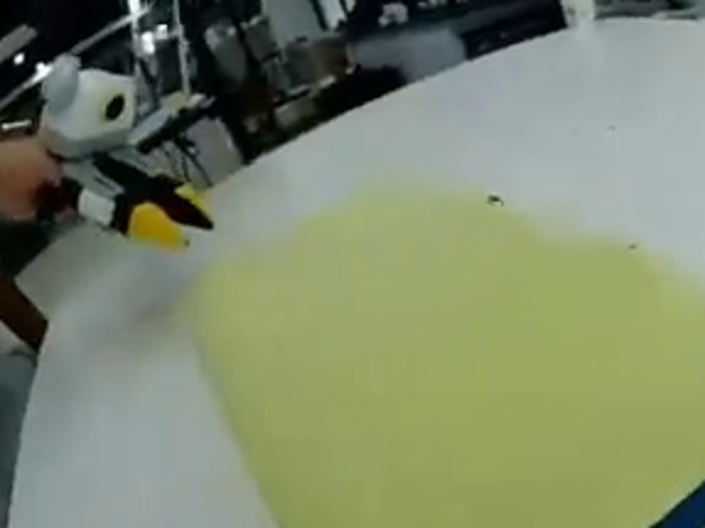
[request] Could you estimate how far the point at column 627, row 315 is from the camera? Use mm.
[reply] The camera is 207 millimetres from the point at column 627, row 315.
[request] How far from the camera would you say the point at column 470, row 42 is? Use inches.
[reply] Around 84.1 inches.
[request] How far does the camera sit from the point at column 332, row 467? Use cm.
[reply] Depth: 21.1 centimetres.
